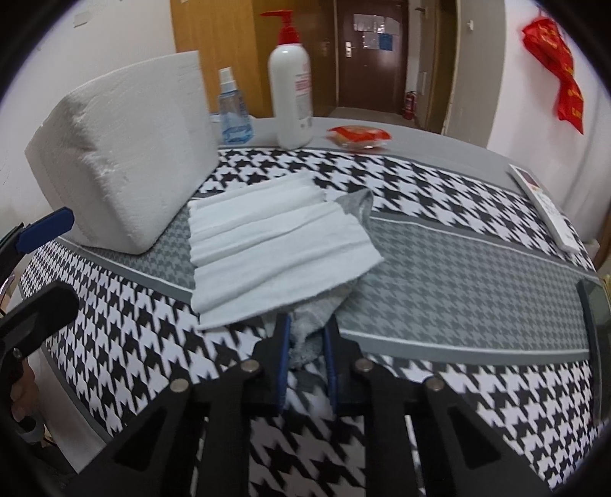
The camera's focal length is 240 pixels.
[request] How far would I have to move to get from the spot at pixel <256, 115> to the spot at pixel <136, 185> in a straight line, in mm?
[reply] Going straight from the spot at pixel <256, 115> to the spot at pixel <136, 185> covers 1352 millimeters.
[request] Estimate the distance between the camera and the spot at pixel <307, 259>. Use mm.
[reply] The camera sees the spot at pixel <307, 259> at a depth of 133 millimeters.
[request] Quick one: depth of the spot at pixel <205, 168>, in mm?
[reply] Along the camera's viewing axis, the spot at pixel <205, 168> is 244 millimeters out.
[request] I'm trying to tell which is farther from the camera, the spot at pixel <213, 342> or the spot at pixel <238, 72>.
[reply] Between the spot at pixel <213, 342> and the spot at pixel <238, 72>, the one lying at greater depth is the spot at pixel <238, 72>.
